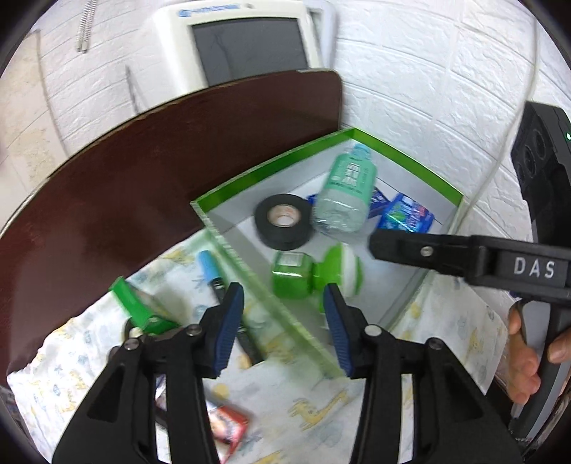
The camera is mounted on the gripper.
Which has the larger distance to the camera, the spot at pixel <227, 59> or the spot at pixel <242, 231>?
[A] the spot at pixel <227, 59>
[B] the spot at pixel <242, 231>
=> B
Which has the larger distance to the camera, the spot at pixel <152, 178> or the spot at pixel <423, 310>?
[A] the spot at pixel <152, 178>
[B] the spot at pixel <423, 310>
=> B
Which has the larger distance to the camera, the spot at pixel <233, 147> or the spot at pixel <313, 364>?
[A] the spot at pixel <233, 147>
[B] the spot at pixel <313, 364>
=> A
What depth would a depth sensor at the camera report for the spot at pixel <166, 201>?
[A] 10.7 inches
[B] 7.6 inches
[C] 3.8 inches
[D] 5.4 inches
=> B
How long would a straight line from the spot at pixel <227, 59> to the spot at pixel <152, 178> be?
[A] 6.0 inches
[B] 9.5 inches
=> A
